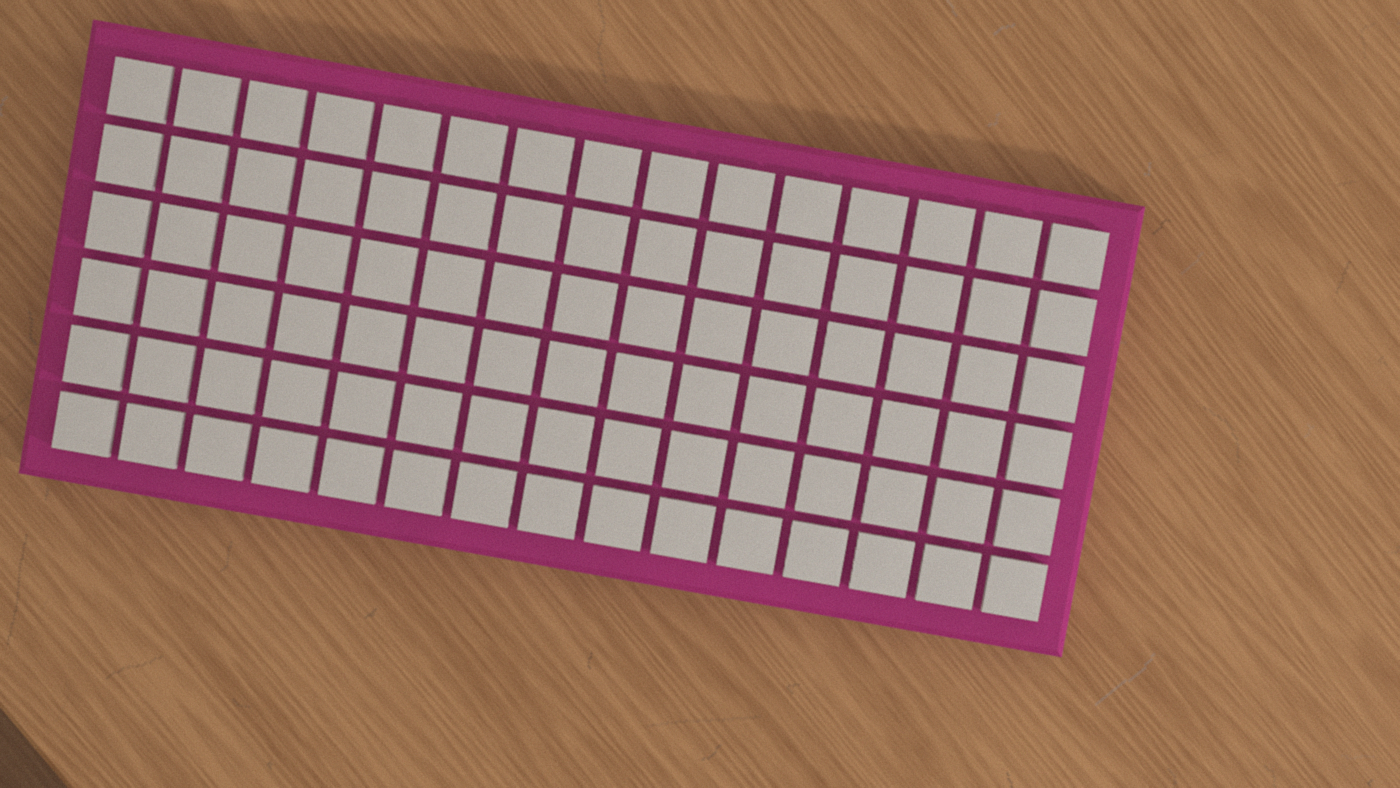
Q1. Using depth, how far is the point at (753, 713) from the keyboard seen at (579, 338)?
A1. About 4.8 in

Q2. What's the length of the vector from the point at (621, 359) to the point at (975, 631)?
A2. About 5.0 in

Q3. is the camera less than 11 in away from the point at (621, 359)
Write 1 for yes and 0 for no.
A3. 0

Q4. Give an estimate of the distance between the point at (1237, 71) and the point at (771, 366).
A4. About 6.3 in

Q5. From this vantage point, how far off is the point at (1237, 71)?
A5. About 23.8 in

